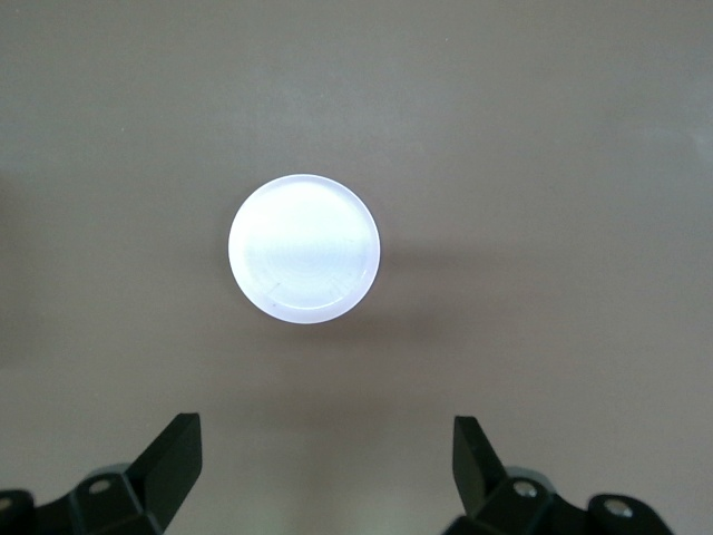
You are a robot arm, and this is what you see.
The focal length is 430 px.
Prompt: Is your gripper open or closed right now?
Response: Open

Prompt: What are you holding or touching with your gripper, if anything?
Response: Nothing

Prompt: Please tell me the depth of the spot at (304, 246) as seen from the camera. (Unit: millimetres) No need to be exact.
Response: 544

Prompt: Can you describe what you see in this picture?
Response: A bright white round object sits against a plain greyish-beige surface, with two black gripper fingers showing at the bottom of the view.

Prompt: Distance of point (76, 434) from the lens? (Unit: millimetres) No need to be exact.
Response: 582

